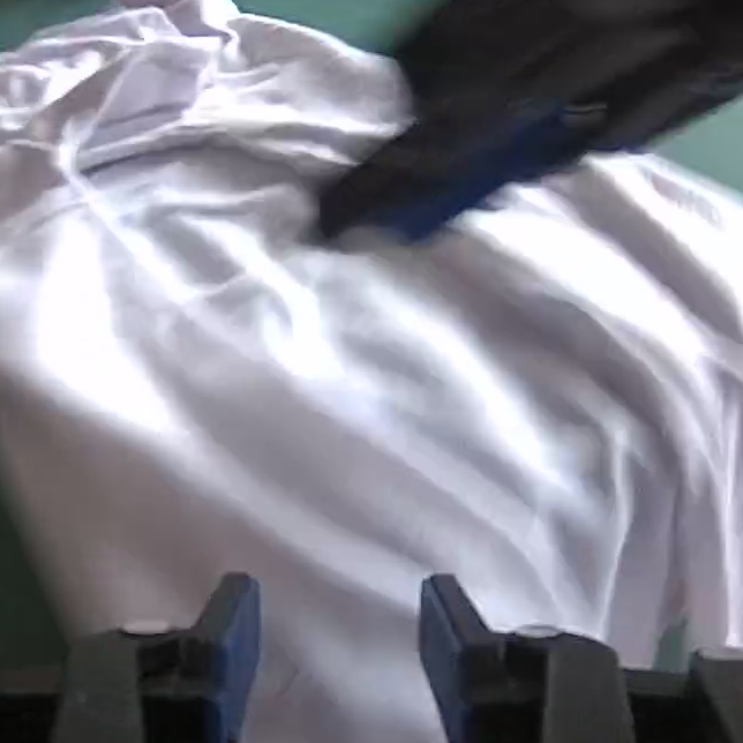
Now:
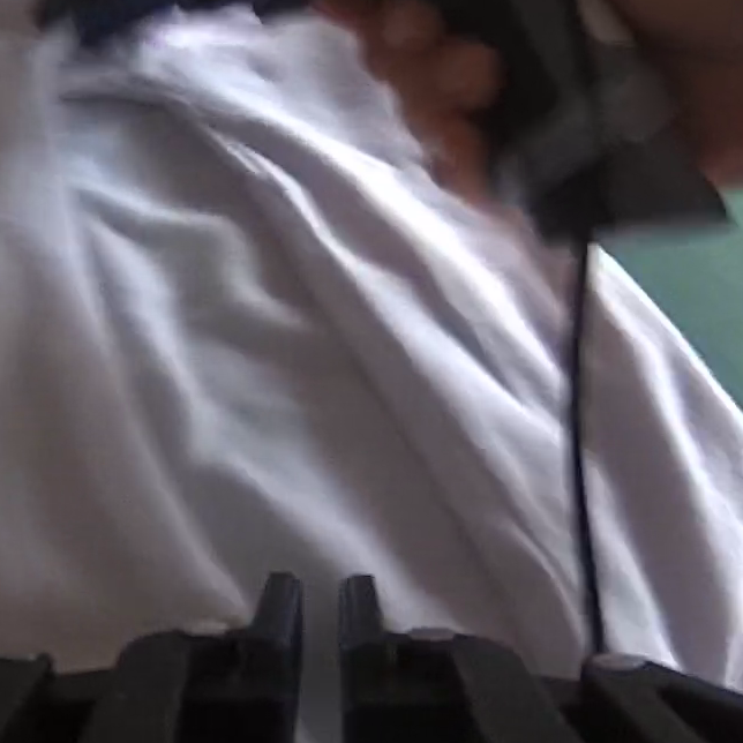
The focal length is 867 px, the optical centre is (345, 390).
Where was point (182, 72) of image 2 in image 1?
[216, 113]
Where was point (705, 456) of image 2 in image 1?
[682, 214]
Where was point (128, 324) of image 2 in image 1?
[228, 263]
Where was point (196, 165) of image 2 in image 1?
[247, 166]
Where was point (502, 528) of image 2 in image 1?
[535, 288]
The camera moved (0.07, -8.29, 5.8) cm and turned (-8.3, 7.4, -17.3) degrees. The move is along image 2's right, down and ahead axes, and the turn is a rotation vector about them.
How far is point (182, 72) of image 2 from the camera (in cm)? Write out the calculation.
Same point in image 1: (216, 113)
Lens distortion: too large to triangulate
Depth ≈ 28.9 cm
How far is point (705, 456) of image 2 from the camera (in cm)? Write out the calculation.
Same point in image 1: (682, 214)
Lens distortion: too large to triangulate
Depth ≈ 21.2 cm
